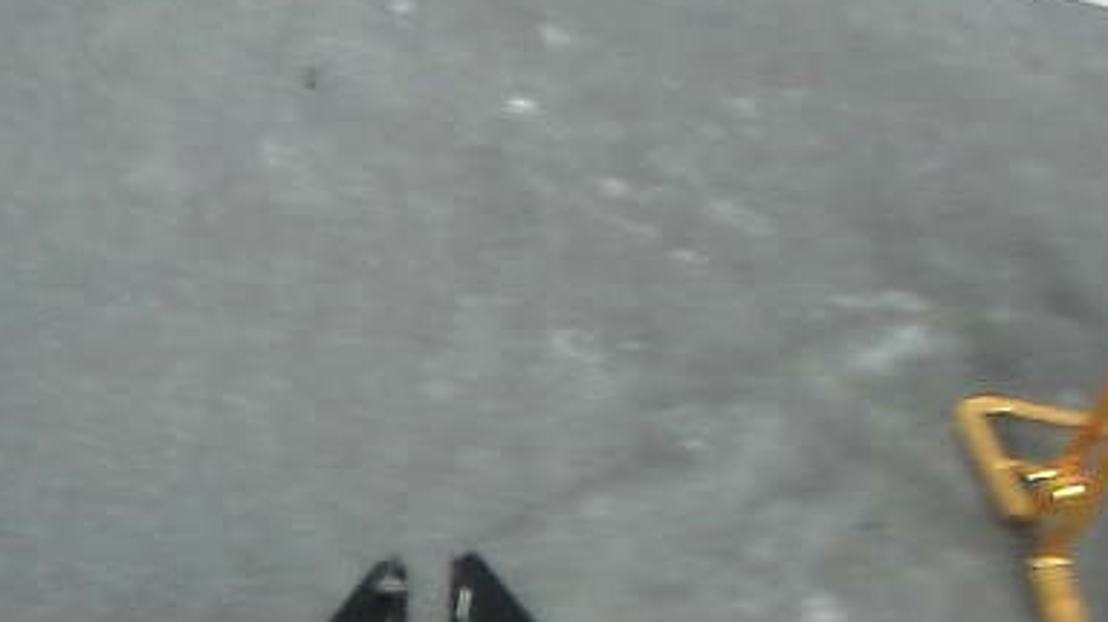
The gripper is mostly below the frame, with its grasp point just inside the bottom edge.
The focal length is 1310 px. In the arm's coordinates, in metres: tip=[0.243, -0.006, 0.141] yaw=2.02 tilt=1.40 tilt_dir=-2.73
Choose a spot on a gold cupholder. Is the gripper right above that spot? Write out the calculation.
Gold cupholder: pixel (1106, 548)
Spot straight below the gripper: below the image
Offset right in the image ≈ 0.204 m
Offset up in the image ≈ 0.172 m
Image right, in the arm's axes = (cos(yaw), sin(yaw)) = (cos(2.02), sin(2.02)) = (-0.434, 0.901)
Image up, in the arm's axes = (-sin(yaw), cos(yaw)) = (-0.901, -0.434)
Move = offset right × image right + offset up × image up = 0.204 × (-0.434, 0.901) + 0.172 × (-0.901, -0.434) = (-0.244, 0.109) m
Goal = tip + move = (0.243, -0.006) + (-0.244, 0.109) = (-0.001, 0.103) m
Distance to move = √((-0.244)² + 0.109²) = 0.267 m
Lined up (within 0.02 m)? 0.267 ≥ 0.02, so no
